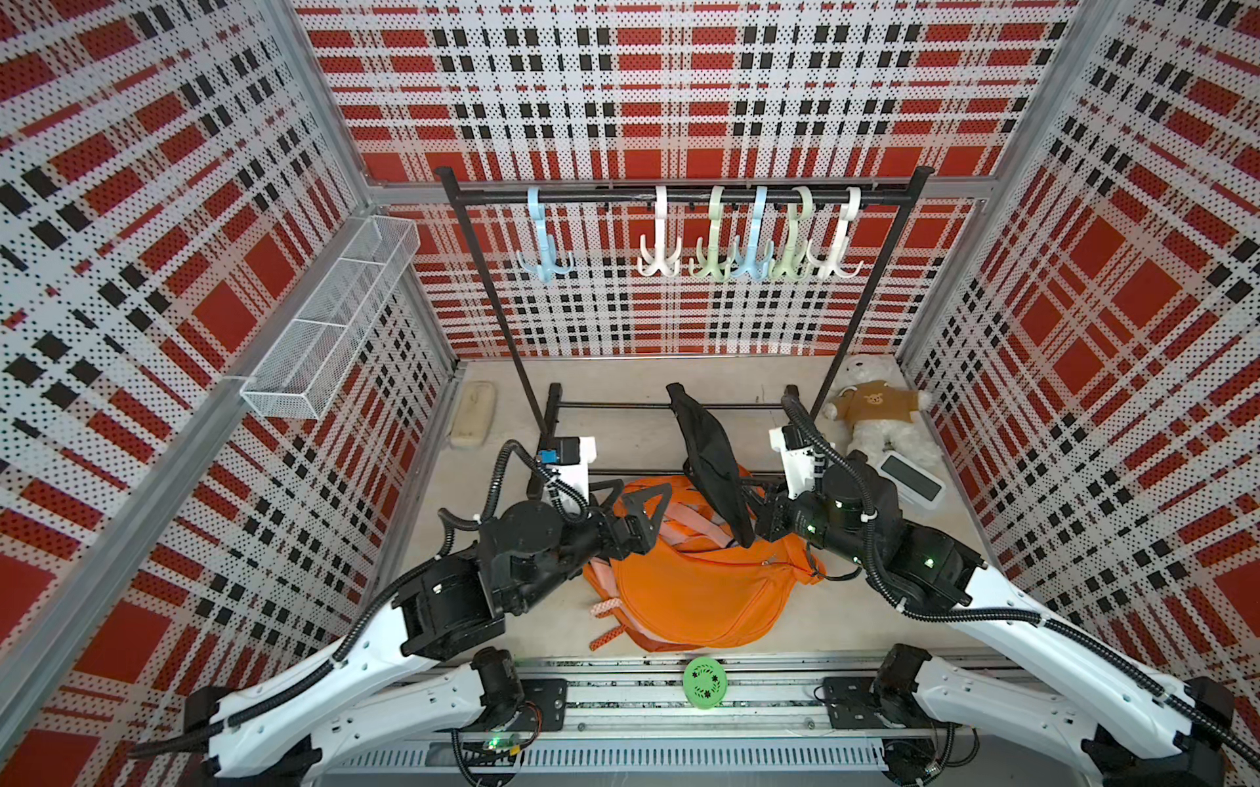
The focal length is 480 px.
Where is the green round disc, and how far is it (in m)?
(705, 680), 0.733 m
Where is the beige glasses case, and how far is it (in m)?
(477, 401), 1.100 m
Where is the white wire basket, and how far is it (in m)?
(300, 374), 0.695 m
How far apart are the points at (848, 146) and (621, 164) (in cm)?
41.4
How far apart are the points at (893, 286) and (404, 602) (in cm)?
112.9
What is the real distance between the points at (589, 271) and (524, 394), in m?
0.33
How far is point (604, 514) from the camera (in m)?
0.51
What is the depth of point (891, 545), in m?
0.52
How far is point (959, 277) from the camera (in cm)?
104.0
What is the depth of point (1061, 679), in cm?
43.9
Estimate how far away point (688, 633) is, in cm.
71.1
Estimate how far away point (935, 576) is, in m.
0.48
